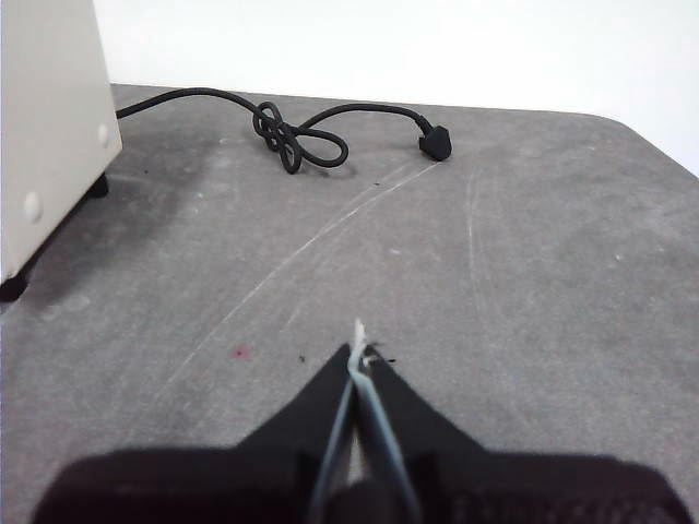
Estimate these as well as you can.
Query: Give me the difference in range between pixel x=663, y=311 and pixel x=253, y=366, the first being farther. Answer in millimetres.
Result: 70 millimetres.
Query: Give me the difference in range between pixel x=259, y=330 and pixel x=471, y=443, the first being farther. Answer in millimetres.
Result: 225 millimetres.
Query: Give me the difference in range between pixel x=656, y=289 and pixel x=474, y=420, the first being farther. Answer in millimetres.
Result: 110 millimetres.
